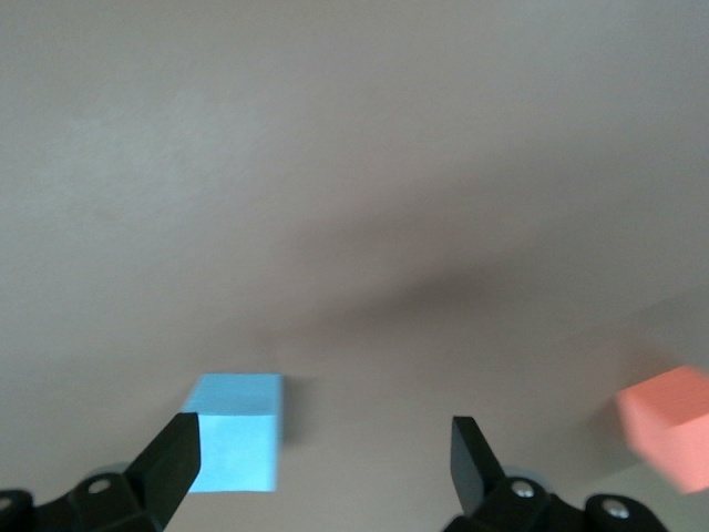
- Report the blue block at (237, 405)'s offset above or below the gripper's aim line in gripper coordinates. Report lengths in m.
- Down: 0.047 m.
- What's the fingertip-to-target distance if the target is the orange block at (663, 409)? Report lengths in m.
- 0.311 m.
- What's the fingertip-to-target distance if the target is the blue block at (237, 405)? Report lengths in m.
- 0.147 m.
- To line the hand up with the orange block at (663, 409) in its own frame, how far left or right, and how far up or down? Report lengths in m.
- Right: 0.255 m; down: 0.072 m.
